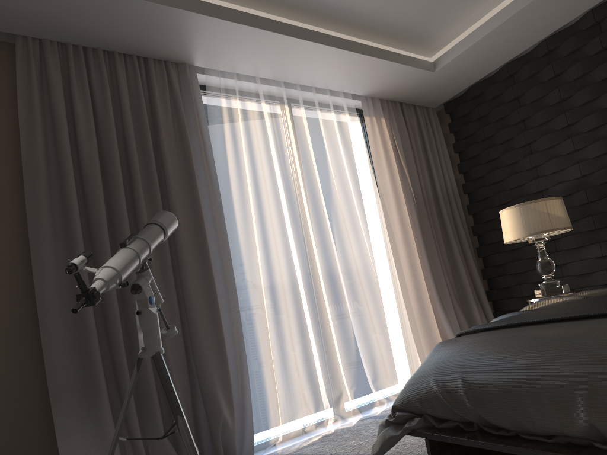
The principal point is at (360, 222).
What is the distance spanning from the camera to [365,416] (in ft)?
12.0

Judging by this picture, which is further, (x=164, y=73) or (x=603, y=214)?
(x=603, y=214)

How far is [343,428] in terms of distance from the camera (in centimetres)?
349

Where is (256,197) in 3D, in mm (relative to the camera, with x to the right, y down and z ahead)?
(-710, -168, 3545)

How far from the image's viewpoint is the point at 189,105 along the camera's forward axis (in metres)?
3.30

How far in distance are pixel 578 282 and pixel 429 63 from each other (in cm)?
207

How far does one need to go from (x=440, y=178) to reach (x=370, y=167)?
0.83 m

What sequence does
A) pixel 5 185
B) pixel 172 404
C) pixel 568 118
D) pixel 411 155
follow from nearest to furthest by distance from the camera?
pixel 172 404
pixel 5 185
pixel 568 118
pixel 411 155

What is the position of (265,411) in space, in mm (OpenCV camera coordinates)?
(-580, 1153, 3176)

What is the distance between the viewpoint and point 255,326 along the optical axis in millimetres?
3264

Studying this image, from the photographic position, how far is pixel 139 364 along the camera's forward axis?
7.10 ft

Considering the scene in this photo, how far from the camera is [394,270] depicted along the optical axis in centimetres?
422

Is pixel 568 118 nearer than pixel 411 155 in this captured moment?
Yes

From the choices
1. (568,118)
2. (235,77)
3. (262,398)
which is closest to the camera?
(262,398)

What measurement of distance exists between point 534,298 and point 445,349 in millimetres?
1674

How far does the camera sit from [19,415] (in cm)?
244

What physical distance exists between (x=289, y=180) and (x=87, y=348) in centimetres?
170

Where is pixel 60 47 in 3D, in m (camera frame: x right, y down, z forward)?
(-1.67, -0.97, 2.90)

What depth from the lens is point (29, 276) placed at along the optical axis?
2.60m

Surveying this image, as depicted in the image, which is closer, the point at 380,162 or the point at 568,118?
the point at 568,118

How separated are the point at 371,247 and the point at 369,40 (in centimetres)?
158

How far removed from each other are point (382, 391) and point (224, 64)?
2.55 metres

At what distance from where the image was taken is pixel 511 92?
4.29 meters
